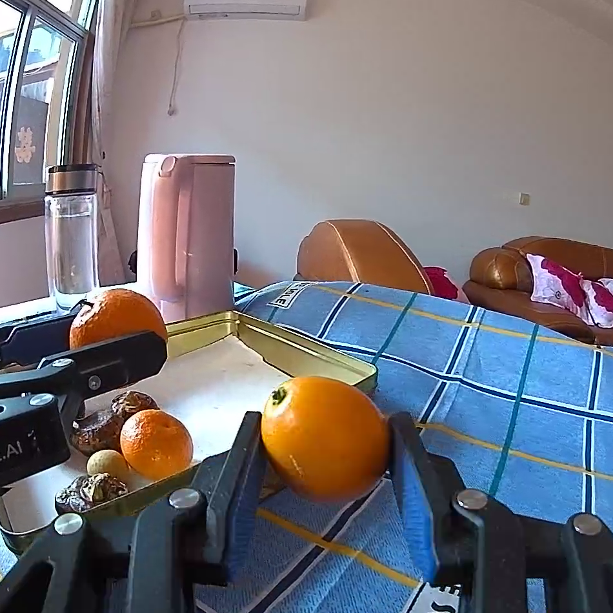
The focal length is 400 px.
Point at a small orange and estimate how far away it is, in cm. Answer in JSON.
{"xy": [324, 433], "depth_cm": 9.7}
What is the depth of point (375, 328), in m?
0.46
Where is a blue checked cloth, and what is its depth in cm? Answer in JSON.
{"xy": [557, 424], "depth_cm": 31.3}
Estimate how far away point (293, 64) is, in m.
2.15
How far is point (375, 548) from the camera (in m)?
0.20
